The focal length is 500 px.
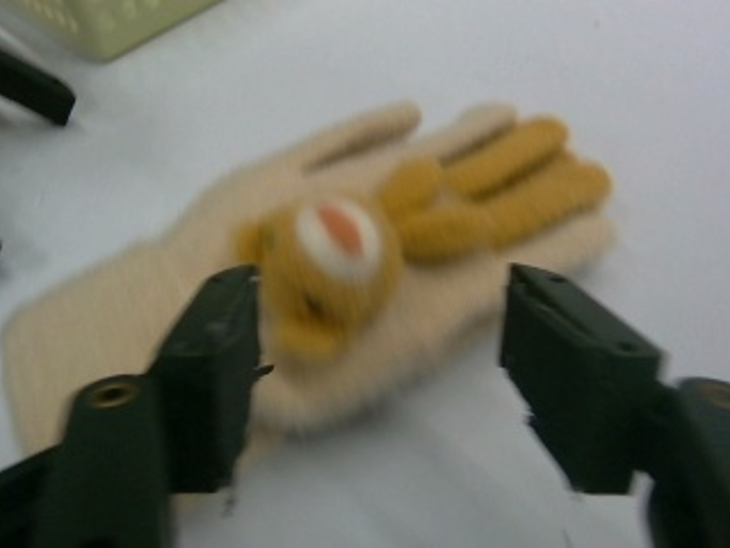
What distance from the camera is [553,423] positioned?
0.080 meters

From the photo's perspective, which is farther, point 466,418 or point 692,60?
point 692,60

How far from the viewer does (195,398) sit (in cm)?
6.9

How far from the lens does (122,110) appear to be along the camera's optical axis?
0.828ft

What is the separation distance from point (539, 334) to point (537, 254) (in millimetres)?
98

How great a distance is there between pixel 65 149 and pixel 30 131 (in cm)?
2.9

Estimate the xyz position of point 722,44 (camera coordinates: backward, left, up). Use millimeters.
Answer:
(-261, -181, 117)

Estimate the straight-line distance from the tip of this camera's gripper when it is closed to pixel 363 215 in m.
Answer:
0.045

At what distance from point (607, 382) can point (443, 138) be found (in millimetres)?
148

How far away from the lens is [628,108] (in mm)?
235

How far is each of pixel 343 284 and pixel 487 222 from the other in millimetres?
58

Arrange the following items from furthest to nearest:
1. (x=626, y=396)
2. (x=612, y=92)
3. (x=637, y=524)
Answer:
(x=612, y=92), (x=637, y=524), (x=626, y=396)

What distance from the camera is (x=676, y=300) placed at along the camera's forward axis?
0.569ft

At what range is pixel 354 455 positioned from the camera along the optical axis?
0.490ft

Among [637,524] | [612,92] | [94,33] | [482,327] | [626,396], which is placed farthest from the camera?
[94,33]

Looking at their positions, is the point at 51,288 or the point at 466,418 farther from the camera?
the point at 51,288

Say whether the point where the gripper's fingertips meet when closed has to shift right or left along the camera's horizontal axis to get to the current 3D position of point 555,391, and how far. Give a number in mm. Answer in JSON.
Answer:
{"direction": "right", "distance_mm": 27}

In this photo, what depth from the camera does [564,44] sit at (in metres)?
0.268

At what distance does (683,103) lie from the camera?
0.773 feet

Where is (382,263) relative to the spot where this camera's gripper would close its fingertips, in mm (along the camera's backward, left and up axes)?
(-35, -2, 9)

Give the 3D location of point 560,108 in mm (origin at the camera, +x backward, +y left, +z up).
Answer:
(-238, -91, 78)

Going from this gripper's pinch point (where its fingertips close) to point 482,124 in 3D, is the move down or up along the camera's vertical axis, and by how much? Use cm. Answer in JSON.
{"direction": "up", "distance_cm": 6.7}

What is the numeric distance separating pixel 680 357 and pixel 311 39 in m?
0.238

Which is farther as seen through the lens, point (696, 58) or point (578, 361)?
point (696, 58)

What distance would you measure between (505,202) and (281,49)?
170 mm

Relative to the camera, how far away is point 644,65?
25.4cm

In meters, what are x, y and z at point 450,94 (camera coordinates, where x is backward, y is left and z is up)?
(-0.247, -0.042, 0.089)
